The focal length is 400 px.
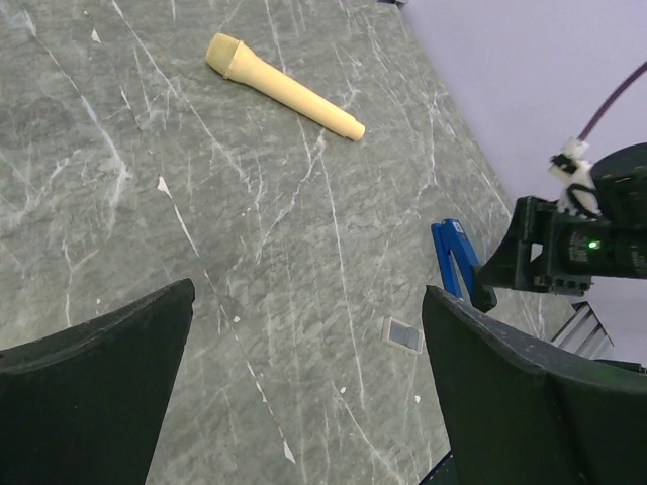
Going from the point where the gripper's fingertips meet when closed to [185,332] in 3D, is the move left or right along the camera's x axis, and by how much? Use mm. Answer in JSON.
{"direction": "left", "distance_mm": 43}

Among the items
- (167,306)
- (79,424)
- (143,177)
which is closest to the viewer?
(79,424)

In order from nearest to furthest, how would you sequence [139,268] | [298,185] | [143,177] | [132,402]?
[132,402], [139,268], [143,177], [298,185]

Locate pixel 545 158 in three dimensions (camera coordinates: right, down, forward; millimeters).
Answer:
(414, -162, 728)

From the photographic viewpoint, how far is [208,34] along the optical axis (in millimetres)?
528

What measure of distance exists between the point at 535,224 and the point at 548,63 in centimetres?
42.0

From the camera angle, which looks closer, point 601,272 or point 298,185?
point 601,272

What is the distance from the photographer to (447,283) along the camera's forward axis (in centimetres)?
57.7

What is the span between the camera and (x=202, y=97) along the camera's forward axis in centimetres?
48.6

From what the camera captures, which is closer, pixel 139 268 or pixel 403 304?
pixel 139 268

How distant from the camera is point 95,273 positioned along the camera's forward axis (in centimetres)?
35.8

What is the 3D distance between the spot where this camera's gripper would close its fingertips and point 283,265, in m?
0.310

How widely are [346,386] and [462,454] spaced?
0.350 m

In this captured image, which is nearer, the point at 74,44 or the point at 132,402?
the point at 132,402

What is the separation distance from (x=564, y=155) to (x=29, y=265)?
53.5cm

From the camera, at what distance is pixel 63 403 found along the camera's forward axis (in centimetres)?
7.5

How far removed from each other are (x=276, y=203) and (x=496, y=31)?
56.5cm

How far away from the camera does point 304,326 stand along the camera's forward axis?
442 millimetres

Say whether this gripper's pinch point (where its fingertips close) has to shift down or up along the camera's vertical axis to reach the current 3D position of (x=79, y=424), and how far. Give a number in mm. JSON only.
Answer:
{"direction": "down", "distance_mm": 19}

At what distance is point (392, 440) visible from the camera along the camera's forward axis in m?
0.445

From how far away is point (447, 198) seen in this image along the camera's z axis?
65.4 centimetres

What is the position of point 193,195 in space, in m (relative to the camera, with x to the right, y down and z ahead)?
(-0.141, -0.054, 0.434)

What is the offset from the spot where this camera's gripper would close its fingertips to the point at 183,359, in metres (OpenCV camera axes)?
(-0.124, 0.089, 0.219)

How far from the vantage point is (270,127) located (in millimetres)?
522

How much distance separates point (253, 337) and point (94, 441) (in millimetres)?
328

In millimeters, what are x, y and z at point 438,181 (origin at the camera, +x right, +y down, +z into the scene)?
(194, -106, 660)

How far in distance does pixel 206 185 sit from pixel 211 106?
0.370 feet
